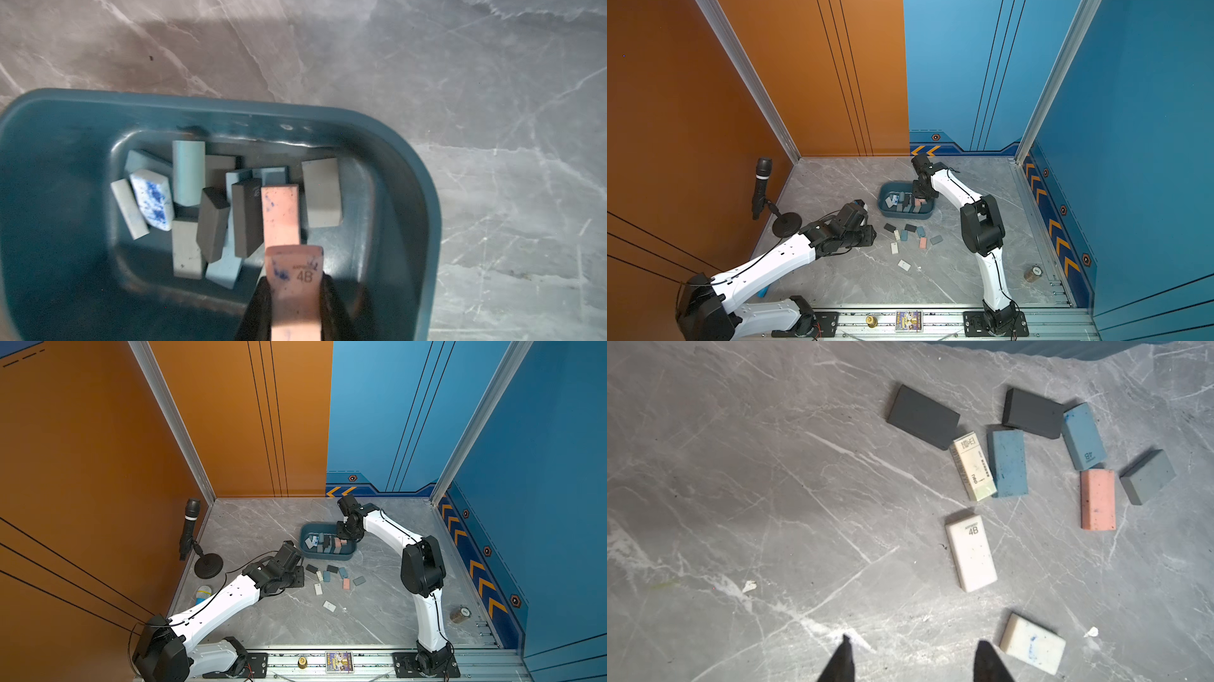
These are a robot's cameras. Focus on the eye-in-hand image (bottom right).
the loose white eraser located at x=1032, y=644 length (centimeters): 4.7
